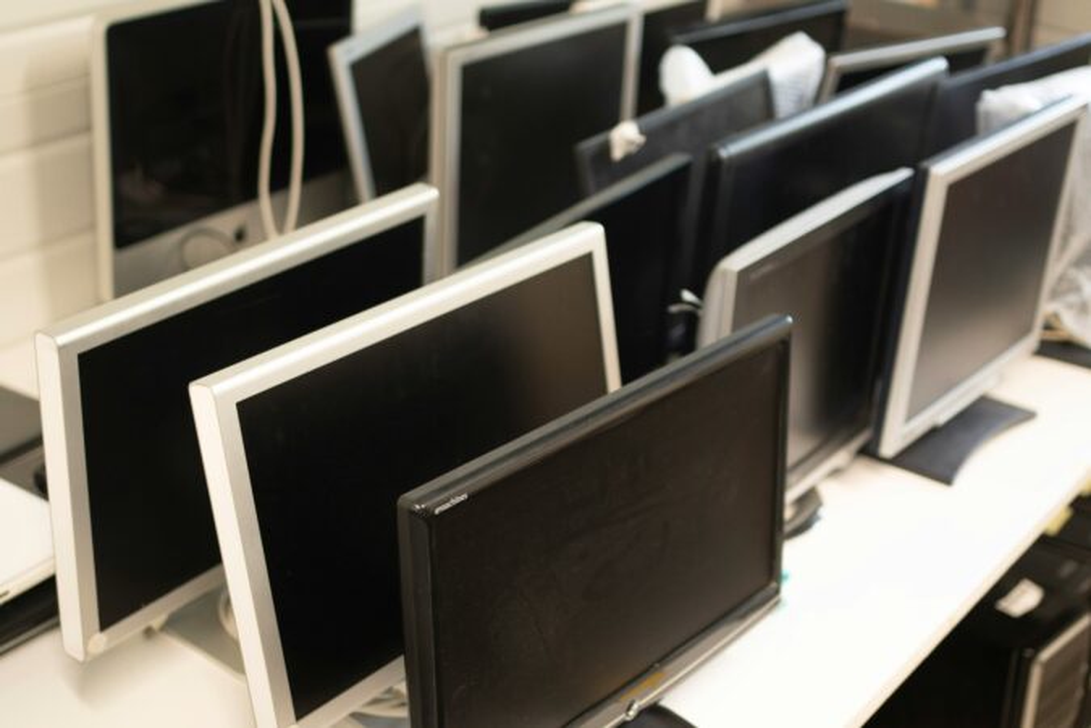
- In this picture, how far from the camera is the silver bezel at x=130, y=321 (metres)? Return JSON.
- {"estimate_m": 1.84}
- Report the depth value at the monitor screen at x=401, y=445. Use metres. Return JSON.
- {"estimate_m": 1.92}
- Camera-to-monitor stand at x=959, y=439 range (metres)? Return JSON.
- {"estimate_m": 2.61}
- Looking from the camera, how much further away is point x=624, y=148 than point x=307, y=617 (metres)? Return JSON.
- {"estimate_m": 0.50}
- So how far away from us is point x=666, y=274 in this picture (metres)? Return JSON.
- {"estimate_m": 2.35}
